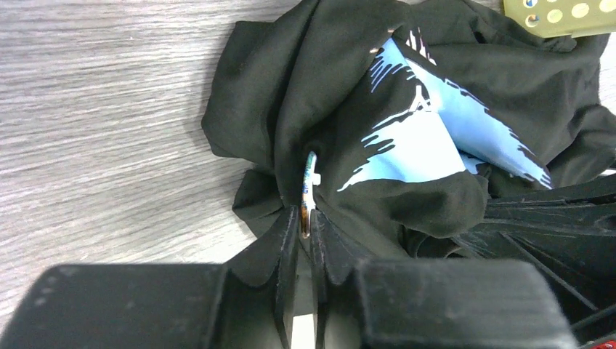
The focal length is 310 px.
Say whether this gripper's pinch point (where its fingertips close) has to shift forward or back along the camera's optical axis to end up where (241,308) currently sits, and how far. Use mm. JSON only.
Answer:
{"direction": "back", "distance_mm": 104}

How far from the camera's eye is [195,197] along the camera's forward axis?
167 mm

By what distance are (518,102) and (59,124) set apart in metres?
0.308

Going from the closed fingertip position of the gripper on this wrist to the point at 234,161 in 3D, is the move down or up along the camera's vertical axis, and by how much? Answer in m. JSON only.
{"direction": "up", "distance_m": 0.026}

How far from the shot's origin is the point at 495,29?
0.245 meters

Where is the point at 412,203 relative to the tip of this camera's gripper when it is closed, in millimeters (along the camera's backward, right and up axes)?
(-7, 55, 5)

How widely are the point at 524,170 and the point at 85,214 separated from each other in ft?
0.828

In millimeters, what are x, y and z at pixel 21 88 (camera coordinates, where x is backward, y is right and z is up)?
(-125, -116, 35)

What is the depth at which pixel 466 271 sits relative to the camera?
34 mm

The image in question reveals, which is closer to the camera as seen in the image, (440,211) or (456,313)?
(456,313)

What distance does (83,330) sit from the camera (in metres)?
0.030

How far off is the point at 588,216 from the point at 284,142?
14.0 cm

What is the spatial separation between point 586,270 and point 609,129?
11.56 inches

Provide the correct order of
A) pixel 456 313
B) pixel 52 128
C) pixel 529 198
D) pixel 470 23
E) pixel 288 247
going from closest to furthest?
pixel 456 313 < pixel 288 247 < pixel 52 128 < pixel 529 198 < pixel 470 23

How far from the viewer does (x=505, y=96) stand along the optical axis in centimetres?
25.1

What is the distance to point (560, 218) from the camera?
14.4cm

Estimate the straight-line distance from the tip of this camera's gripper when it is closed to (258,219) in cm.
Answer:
3.2

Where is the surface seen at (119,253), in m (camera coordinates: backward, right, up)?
(-0.154, -0.093, -0.039)

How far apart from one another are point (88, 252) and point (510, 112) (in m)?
0.298

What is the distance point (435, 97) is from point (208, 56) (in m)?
0.122

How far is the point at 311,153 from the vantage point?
0.156 metres

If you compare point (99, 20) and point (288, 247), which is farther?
point (99, 20)

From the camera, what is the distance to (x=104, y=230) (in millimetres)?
149

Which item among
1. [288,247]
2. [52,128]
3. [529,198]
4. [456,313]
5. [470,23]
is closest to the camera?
[456,313]

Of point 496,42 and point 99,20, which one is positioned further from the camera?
point 496,42

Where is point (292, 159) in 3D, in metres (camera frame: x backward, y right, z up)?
(-0.159, -0.008, 0.008)

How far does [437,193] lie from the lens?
0.143 metres
